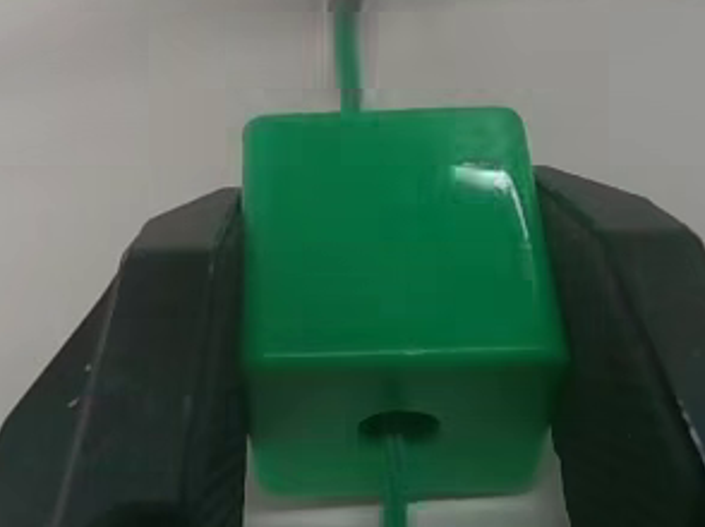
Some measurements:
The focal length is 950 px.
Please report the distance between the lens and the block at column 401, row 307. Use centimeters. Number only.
8
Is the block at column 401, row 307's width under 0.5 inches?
no
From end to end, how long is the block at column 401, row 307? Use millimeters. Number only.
37
